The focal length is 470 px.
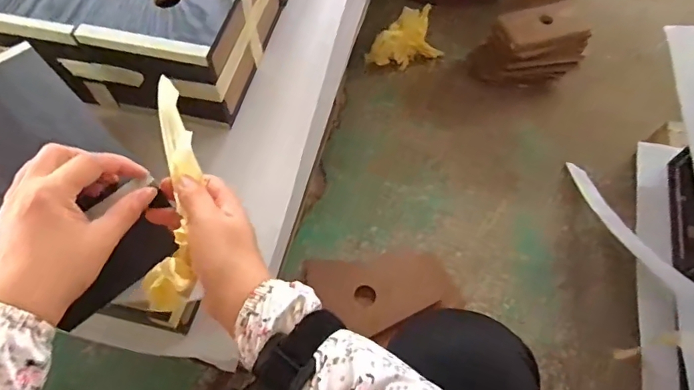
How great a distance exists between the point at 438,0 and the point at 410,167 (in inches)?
20.32

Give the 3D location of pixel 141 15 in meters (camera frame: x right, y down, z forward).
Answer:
(-0.206, -0.179, 0.474)

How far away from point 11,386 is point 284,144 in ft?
1.07

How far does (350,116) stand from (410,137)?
0.458 feet

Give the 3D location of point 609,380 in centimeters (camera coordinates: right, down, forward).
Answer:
(42.1, 29.7, 73.9)

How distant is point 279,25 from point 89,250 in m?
0.41

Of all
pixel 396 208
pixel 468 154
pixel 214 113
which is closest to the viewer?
pixel 214 113

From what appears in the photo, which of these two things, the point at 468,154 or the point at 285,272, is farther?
the point at 468,154

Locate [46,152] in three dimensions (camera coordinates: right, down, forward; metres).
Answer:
(-0.210, -0.029, 0.332)

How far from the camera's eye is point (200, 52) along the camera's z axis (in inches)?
17.70

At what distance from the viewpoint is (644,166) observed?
860 mm

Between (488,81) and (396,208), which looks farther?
(488,81)

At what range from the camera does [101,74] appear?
1.640ft

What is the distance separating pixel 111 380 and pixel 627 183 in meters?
0.98

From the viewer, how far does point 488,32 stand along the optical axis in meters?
1.12

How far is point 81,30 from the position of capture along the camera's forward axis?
1.517 feet

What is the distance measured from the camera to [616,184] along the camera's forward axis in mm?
923

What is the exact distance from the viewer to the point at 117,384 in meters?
0.73

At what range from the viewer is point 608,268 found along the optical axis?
0.83 m

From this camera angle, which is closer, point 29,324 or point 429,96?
point 29,324

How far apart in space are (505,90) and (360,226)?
0.48 meters

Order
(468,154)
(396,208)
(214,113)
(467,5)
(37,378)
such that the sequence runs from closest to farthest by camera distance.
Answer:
(37,378) < (214,113) < (396,208) < (468,154) < (467,5)

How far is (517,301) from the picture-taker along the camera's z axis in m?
0.82
